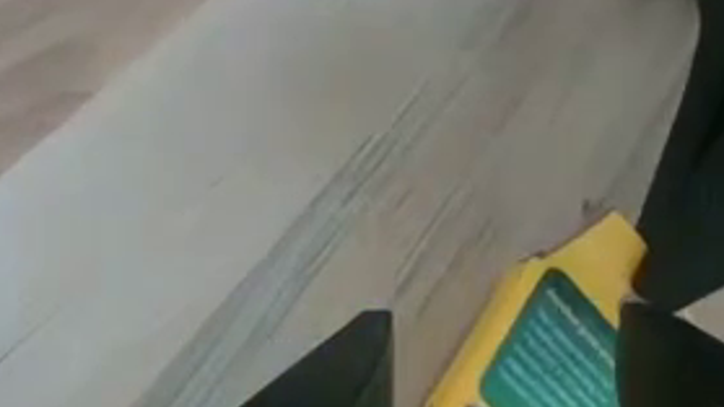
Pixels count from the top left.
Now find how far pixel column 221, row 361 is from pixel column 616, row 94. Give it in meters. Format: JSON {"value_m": 0.126}
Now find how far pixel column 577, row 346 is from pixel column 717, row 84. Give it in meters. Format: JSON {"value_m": 0.063}
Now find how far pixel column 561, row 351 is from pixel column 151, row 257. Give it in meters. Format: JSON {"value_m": 0.086}
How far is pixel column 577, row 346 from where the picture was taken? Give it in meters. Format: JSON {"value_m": 0.179}
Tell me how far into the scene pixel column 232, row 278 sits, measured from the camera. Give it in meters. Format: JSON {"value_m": 0.165}
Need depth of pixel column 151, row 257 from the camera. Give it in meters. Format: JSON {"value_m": 0.159}
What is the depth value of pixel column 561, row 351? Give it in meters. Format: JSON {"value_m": 0.178}
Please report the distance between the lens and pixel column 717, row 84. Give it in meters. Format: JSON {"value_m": 0.167}
